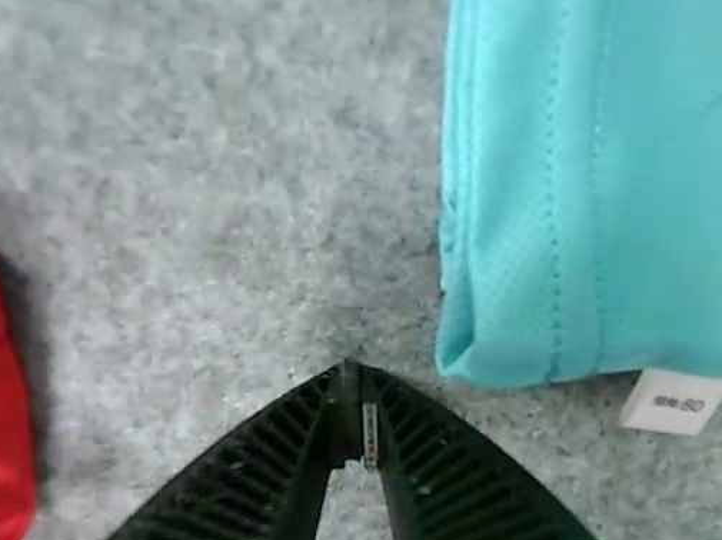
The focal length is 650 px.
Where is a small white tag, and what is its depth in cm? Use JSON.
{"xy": [666, 402], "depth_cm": 12.4}
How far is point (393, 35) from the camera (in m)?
0.10
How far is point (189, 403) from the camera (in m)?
0.13
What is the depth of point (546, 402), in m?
0.13
